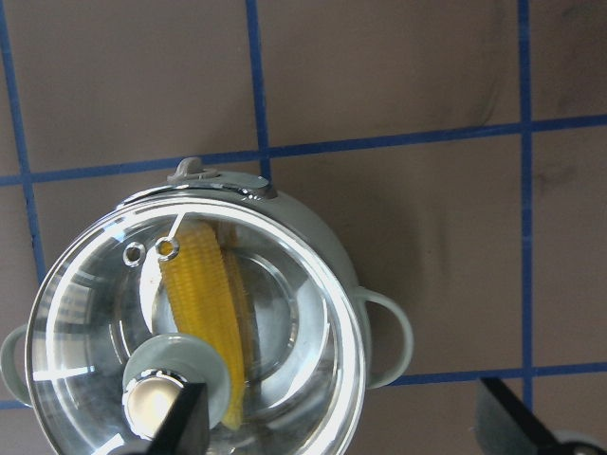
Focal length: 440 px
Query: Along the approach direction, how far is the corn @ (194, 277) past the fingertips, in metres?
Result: 0.17 m.
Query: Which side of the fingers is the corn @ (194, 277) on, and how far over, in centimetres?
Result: Left by 10 cm.
